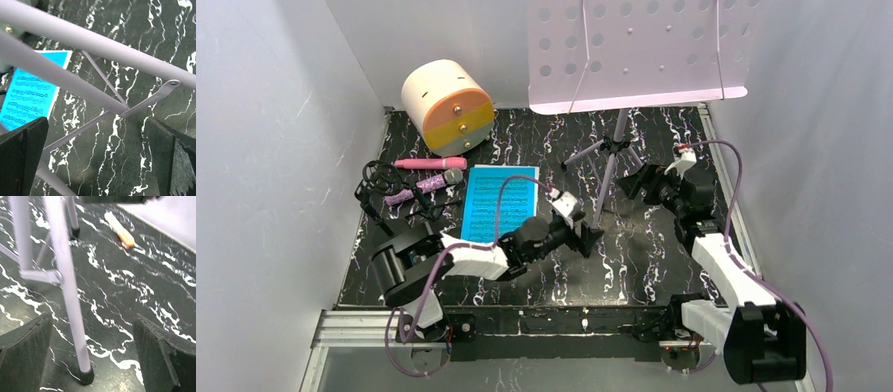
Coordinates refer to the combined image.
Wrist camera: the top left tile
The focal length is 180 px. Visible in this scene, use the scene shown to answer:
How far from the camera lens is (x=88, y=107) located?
362 millimetres

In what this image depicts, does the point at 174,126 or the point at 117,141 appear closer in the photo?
the point at 174,126

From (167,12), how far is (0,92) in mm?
506

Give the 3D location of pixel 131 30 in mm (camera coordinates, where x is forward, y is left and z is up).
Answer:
(359, -69, 137)

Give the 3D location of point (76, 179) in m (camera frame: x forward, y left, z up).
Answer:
(0.327, 0.039, -0.152)

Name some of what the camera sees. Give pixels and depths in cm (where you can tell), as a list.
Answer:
- blue sheet-music page (30, 98): 47.8 cm
- thin brace (76, 132)

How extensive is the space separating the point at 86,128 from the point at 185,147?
0.886ft

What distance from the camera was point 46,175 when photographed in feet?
0.72

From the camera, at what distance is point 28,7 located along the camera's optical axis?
9.9 centimetres

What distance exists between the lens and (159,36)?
320 mm

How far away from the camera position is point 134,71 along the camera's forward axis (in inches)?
12.86

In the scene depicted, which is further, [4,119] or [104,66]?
[4,119]

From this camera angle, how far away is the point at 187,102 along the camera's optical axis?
260 millimetres

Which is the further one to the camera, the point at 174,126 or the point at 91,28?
the point at 91,28

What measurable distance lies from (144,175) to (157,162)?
16.6cm

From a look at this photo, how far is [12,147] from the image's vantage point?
94mm

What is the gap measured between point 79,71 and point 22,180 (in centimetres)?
32.0

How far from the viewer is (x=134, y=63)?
13.8 centimetres
